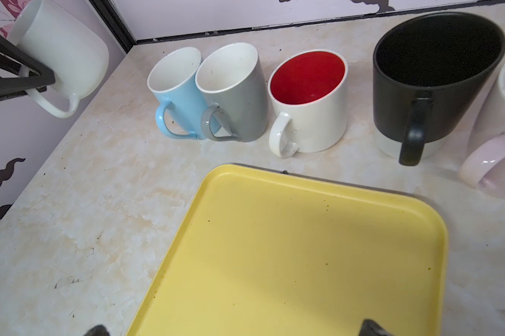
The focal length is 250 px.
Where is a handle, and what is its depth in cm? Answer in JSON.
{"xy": [284, 148], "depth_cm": 29.2}
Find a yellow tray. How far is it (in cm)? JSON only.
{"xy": [294, 257], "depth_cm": 26.8}
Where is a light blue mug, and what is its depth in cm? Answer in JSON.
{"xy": [169, 76], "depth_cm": 37.4}
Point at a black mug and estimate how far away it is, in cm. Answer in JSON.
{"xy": [436, 57], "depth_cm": 24.1}
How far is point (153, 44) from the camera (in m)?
0.646
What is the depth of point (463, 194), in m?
0.241
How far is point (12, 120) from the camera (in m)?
0.553
